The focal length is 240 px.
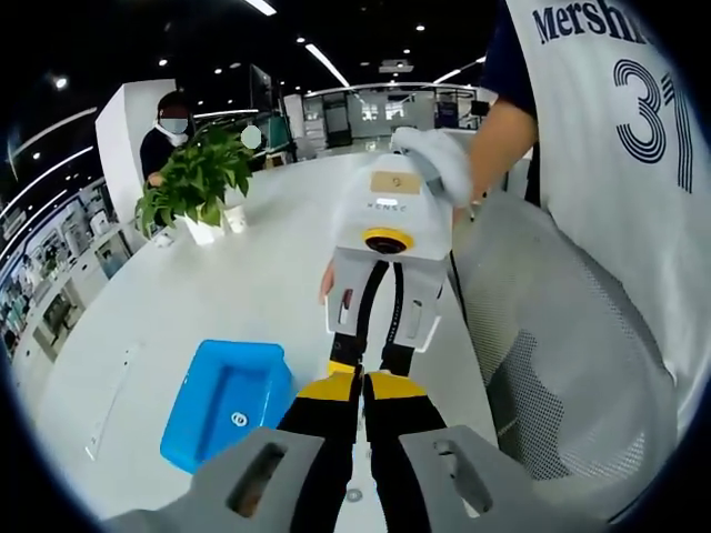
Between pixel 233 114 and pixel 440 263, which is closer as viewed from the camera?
pixel 440 263

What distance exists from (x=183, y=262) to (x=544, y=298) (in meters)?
0.78

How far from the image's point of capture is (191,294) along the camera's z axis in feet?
1.33

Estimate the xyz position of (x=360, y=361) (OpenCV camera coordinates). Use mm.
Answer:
(1, 68, 163)

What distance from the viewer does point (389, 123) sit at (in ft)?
16.81

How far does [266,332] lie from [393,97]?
20.528ft

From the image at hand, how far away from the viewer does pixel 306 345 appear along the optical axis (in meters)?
0.29

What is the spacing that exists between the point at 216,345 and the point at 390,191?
0.27m

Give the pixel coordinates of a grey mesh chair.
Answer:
(556, 343)

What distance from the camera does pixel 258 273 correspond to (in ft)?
1.45

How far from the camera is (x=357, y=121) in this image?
16.815 feet

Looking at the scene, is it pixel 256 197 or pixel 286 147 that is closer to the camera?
pixel 256 197

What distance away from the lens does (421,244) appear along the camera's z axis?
125mm

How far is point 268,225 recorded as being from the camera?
2.086 ft

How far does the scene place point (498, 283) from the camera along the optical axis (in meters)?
0.28

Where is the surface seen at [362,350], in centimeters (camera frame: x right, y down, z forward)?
(0.2, 5.9, 16.4)

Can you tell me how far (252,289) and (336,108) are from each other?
20.075 ft

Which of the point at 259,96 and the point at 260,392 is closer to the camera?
the point at 260,392
